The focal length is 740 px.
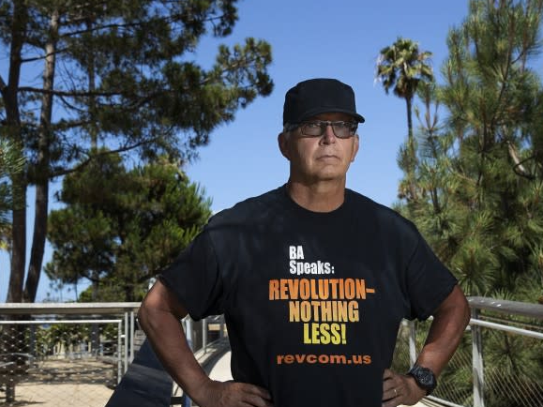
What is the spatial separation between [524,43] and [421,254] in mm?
7475

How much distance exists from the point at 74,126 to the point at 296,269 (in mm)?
14151

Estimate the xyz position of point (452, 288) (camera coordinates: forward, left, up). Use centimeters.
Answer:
(186, -46, -21)

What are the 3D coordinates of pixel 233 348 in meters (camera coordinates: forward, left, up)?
(1.72, 0.09, -0.34)

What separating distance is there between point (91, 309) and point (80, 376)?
2699mm

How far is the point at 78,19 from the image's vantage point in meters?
15.2

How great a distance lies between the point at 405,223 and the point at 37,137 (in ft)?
43.3

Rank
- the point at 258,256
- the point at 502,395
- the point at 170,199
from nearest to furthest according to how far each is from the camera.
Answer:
the point at 258,256 < the point at 502,395 < the point at 170,199

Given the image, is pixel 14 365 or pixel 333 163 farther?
pixel 14 365

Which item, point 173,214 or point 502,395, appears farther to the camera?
point 173,214

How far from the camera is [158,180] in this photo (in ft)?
80.6

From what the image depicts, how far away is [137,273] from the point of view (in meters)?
23.3

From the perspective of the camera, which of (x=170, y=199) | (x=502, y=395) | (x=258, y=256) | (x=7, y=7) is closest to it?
(x=258, y=256)

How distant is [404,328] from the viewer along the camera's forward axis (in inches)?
348

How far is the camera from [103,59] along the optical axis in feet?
48.8

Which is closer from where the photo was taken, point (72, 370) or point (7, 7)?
point (72, 370)

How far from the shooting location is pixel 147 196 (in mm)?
24357

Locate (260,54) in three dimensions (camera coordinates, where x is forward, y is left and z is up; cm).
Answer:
(1557, 23, 310)

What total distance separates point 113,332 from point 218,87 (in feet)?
23.5

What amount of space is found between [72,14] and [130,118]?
8.71 feet

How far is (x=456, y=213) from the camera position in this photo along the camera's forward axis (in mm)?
8948

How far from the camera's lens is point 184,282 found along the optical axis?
170 cm

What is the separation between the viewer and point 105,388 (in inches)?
385
